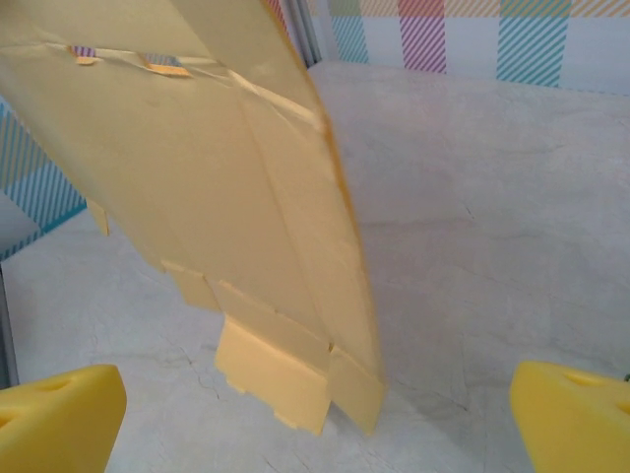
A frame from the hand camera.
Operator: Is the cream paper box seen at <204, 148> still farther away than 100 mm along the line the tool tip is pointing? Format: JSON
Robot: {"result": false}
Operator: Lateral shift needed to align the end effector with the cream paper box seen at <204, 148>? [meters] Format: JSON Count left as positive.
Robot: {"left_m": 0.04}
